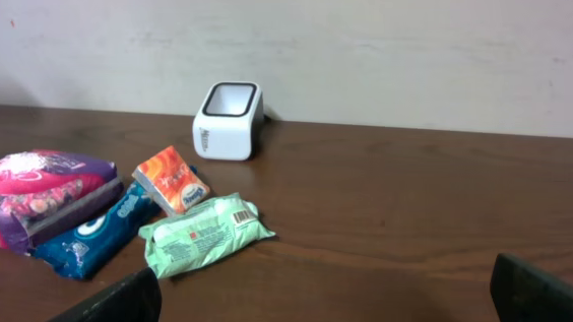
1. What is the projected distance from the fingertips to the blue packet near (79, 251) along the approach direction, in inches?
6.7 inches or so.
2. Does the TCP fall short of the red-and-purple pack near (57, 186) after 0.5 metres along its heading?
nope
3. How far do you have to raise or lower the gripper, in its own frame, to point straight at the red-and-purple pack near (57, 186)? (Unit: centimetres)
The TCP, moving up or down in the end effector's frame to center on the red-and-purple pack near (57, 186), needs to go 8.5 centimetres down.
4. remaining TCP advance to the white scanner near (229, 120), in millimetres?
Around 386 millimetres to go.
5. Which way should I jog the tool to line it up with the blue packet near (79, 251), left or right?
The blue packet near (79, 251)? left.
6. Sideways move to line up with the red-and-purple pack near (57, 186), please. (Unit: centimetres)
Roughly 27.1 centimetres to the left for the red-and-purple pack near (57, 186).
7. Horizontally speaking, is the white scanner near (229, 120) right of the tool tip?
nope
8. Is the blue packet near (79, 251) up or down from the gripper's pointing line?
In the gripper's frame, the vertical direction toward the blue packet near (79, 251) is down.
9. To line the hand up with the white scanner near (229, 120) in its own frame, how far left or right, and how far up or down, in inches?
Aligning the claw with the white scanner near (229, 120) in the gripper frame takes 5.1 inches to the left and 2.3 inches down.
